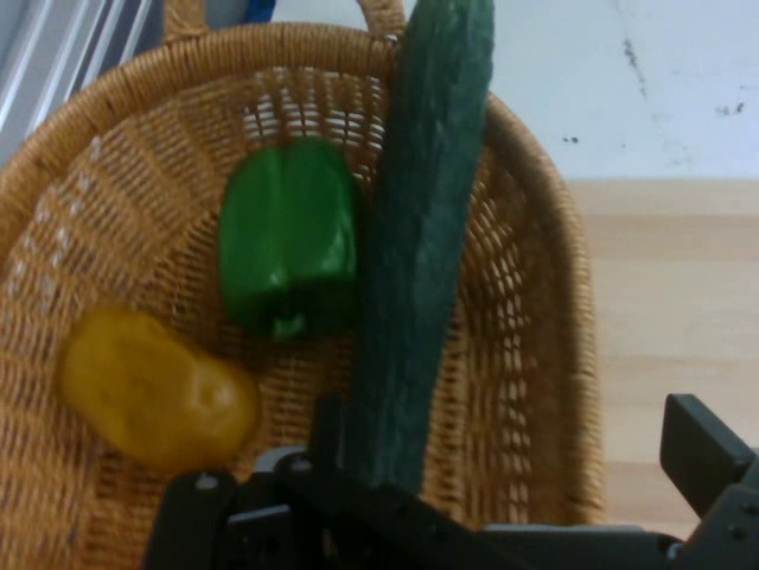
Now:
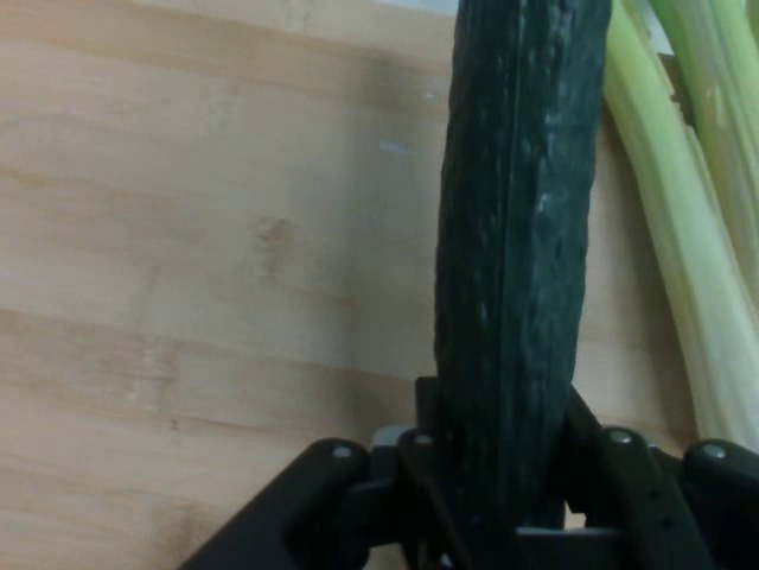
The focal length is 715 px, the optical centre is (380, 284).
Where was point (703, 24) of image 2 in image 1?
out of view
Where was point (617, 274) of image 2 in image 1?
out of view
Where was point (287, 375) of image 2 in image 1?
out of view
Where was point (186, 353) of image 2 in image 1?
out of view
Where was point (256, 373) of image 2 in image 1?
out of view
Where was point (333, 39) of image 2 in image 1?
out of view
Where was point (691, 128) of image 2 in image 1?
out of view
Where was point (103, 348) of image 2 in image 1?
out of view
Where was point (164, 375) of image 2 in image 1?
out of view
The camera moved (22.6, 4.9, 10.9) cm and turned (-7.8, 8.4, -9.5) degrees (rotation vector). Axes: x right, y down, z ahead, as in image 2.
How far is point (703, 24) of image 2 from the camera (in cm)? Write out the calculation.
In image 1: out of view, so can't triangulate
Estimated depth ≈ 23.8 cm
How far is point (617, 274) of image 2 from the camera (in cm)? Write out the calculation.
In image 1: out of view, so can't triangulate
Estimated depth ≈ 23.1 cm
